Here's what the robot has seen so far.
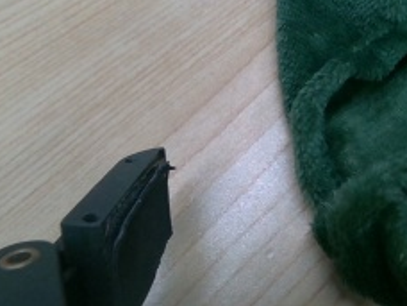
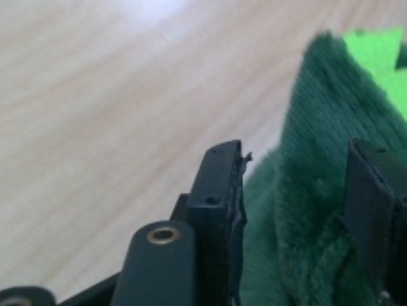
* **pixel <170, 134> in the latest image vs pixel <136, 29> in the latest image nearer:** Pixel <170, 134> in the latest image.
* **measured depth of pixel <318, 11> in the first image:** 12.2 cm.
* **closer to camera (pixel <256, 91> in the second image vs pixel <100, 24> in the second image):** Pixel <256, 91> in the second image.
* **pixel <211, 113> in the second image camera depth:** 22.0 cm.
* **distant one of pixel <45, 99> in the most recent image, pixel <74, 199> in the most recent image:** Pixel <45, 99> in the most recent image.
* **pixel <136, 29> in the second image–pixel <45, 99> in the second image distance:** 7.1 cm.
